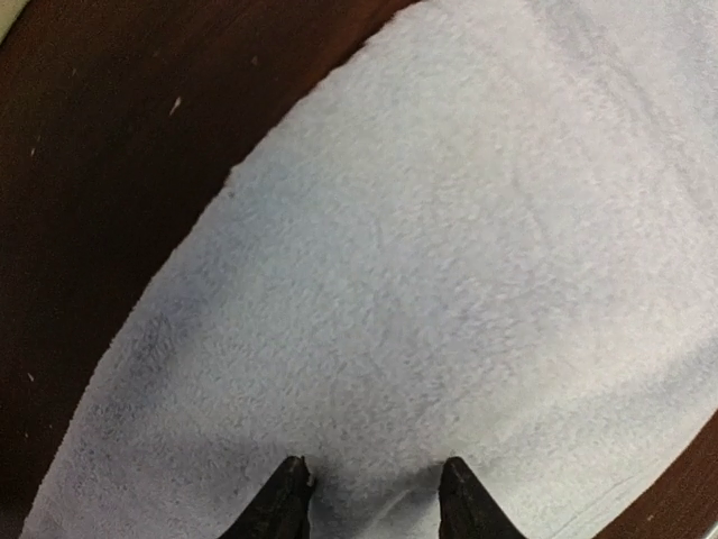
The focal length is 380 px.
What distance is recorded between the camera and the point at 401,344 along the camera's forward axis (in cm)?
9.6

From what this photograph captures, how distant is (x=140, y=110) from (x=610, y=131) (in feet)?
0.464

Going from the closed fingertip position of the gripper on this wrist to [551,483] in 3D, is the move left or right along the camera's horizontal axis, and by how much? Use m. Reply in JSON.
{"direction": "right", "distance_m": 0.057}

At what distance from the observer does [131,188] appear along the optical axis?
98 mm

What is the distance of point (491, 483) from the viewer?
0.098 m

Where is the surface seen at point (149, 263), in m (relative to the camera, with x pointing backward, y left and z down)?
(-0.099, 0.065, -0.005)

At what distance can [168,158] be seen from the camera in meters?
0.096

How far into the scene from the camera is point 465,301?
0.309 feet

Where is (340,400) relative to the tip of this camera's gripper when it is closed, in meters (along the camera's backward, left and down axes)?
(-0.005, 0.009, -0.021)

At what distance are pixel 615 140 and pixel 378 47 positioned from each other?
0.072 m

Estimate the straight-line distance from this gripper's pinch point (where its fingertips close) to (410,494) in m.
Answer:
0.017

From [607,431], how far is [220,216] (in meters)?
0.132

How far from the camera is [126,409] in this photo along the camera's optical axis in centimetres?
10.3

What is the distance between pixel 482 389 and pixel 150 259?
101 millimetres

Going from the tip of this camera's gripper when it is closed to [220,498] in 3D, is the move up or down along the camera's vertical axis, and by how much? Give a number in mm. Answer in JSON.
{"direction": "down", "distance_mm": 18}

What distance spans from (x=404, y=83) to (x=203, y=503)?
14.2cm

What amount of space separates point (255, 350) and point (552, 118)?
0.339 feet

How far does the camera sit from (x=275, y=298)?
0.317ft

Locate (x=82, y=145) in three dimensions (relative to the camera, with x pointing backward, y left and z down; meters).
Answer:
(-0.097, 0.097, -0.046)

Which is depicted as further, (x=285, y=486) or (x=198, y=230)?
(x=198, y=230)

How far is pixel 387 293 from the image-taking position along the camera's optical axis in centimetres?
9.5

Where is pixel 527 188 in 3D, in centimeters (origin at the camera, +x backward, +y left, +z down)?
(-9.0, -4.2, -2.4)

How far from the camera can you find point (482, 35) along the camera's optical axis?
3.41 inches

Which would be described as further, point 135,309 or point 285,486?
point 135,309

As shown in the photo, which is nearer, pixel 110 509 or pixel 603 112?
pixel 603 112
